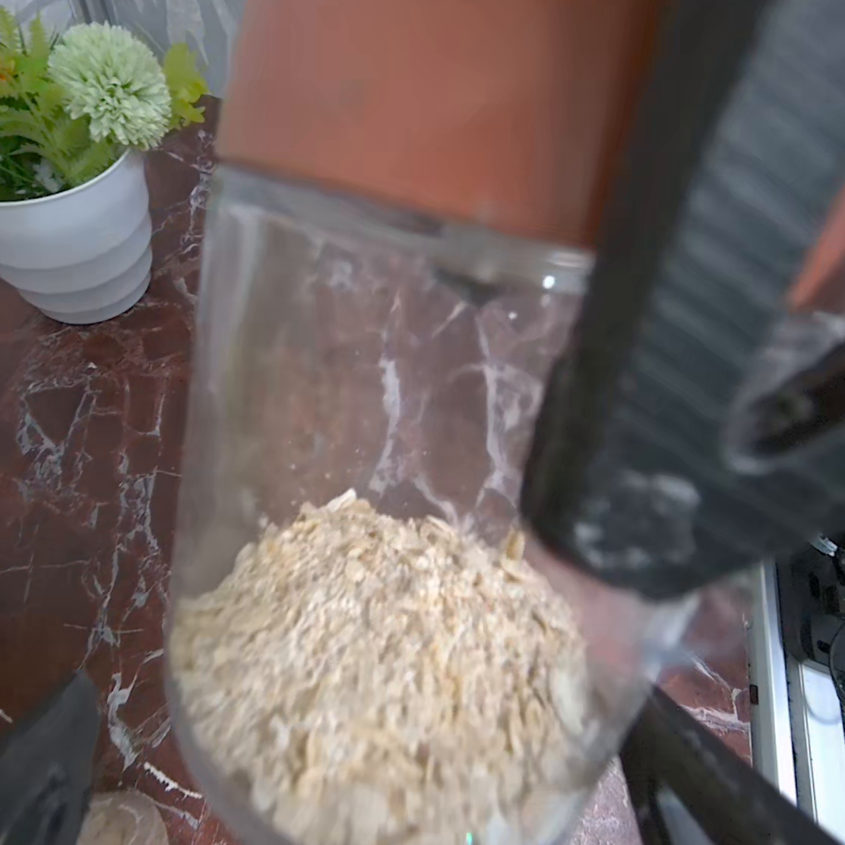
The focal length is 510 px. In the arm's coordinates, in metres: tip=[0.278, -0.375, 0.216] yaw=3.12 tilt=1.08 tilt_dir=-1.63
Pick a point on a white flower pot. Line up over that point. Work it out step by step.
White flower pot: at (68, 244)
Where the gripper would land: (337, 757)
Gap right in the picture ≈ -0.174 m
Gap up in the picture ≈ 0.248 m
Picture right, in the arm's axes = (cos(yaw), sin(yaw)) = (cos(3.12), sin(3.12)) = (-1.000, 0.022)
Picture up, in the arm's axes = (-sin(yaw), cos(yaw)) = (-0.022, -1.000)
Move = gap right * picture right + gap up * picture up = -0.174 * (-1.000, 0.022) + 0.248 * (-0.022, -1.000) = (0.169, -0.252) m
Target = tip + move = (0.278, -0.375) + (0.169, -0.252) = (0.447, -0.627) m
Length of the move = sqrt(0.169^2 + (-0.252)^2) = 0.303 m
Already lined up (within 0.02 m)? 0.303 >= 0.02, so no
